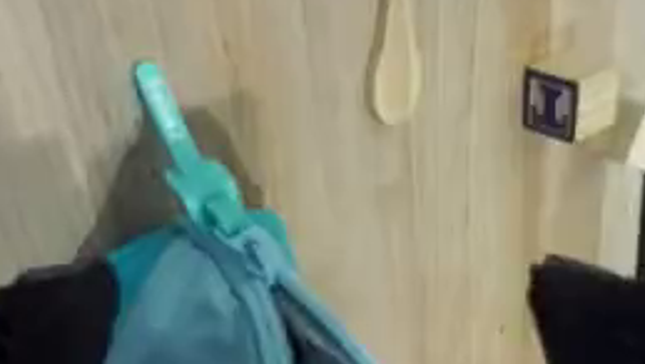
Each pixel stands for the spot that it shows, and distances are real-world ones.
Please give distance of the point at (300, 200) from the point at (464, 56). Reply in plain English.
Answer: Just about 9.6 cm.
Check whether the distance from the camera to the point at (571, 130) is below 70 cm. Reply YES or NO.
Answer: YES
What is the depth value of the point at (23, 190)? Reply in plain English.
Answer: Roughly 26.9 cm.
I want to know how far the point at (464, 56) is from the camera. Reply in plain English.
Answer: Maybe 38.0 cm.
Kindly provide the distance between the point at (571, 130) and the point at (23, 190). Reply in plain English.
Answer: 23.8 cm
